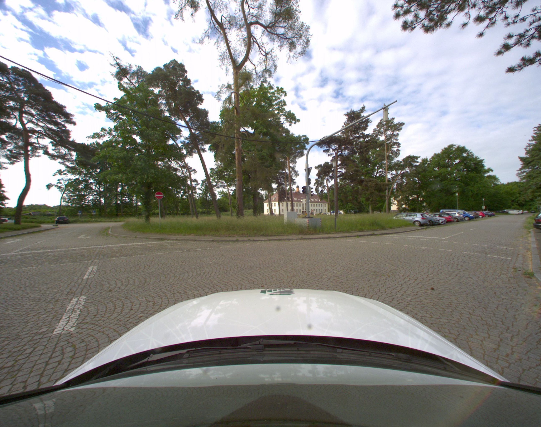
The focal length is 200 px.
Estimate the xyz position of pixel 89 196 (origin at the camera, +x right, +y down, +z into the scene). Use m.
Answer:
(-70.16, -6.05, 76.71)

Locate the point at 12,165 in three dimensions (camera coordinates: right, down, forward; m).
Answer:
(-36.31, -6.35, 28.03)

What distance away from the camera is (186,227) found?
1520 cm

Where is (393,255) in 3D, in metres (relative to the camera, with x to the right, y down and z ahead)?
(4.09, 1.47, 6.95)

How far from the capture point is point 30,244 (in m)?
11.7

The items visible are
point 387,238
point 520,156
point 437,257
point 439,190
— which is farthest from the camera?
point 439,190

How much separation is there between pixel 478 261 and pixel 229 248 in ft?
29.1

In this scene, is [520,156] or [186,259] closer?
[186,259]

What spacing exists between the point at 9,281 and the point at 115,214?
298ft

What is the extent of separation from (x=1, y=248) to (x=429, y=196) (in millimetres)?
92409

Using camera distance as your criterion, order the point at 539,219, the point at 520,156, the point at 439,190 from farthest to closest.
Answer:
the point at 439,190, the point at 520,156, the point at 539,219

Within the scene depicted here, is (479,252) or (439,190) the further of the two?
(439,190)

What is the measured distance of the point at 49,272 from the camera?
5547 millimetres

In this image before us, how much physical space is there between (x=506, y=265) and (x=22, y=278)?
13.0m

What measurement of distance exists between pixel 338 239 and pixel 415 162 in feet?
219

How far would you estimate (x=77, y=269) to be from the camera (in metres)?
5.90

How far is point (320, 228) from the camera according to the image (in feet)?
48.4

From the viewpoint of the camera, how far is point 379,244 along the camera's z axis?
9.42m

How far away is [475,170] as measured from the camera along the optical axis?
2914 inches

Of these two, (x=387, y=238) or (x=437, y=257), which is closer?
(x=437, y=257)

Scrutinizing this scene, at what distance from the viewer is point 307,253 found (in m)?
7.71

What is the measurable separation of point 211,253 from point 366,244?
279 inches

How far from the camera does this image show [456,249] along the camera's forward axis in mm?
8189
